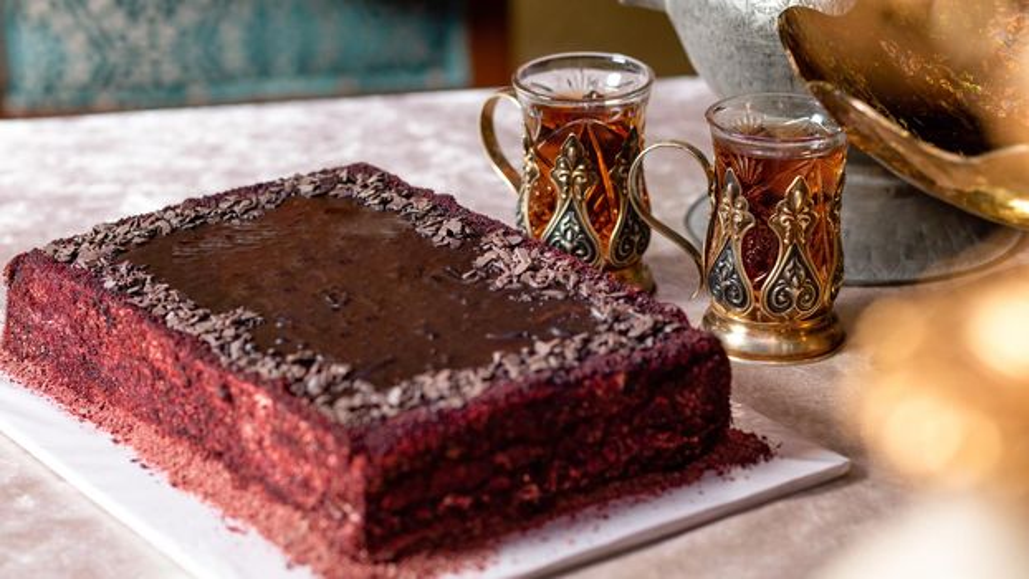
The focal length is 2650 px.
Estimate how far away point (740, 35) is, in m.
1.090
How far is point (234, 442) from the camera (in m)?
0.929
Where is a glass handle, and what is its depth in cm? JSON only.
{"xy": [654, 220], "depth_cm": 105.8}
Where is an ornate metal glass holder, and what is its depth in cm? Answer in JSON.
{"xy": [768, 227], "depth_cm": 102.0}
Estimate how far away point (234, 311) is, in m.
0.959
